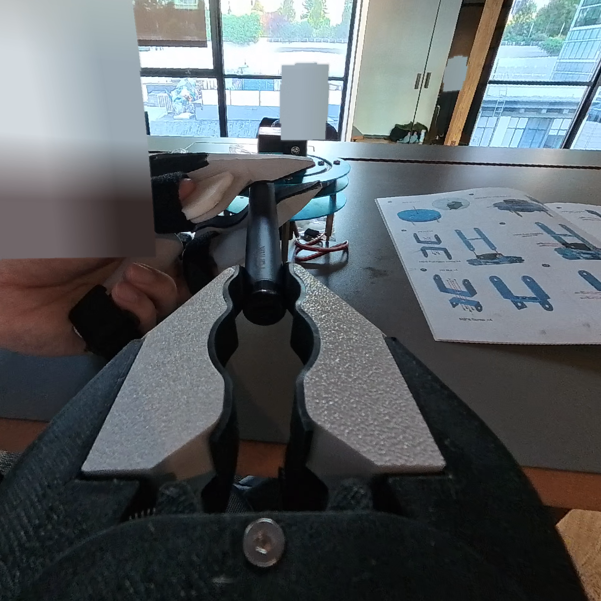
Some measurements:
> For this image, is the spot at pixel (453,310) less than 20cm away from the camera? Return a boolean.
False
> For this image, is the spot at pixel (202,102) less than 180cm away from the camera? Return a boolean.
False
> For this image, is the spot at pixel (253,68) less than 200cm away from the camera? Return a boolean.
False
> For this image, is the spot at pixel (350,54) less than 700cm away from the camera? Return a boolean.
True
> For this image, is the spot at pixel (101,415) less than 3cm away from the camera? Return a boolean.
False
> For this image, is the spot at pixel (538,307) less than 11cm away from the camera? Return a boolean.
False
